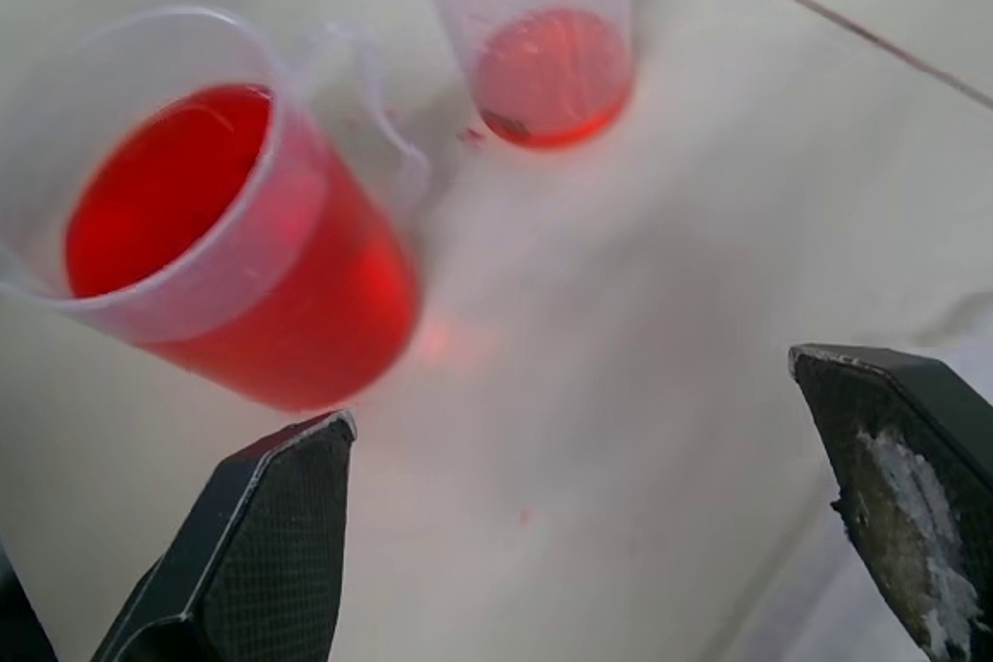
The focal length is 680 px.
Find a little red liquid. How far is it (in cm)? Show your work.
Pixel: (552, 73)
Edges: (474, 97), (631, 58)
Span in the image = sqrt((631 - 474)^2 + (97 - 58)^2) = 162 px
Actual span ≈ 5.8 cm
Distance from the camera = focal length * actual span / span in the image = 680 * 5.8 / 162 = 24.3 cm
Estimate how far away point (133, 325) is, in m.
0.167
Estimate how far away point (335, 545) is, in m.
0.091
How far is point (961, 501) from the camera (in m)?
0.064
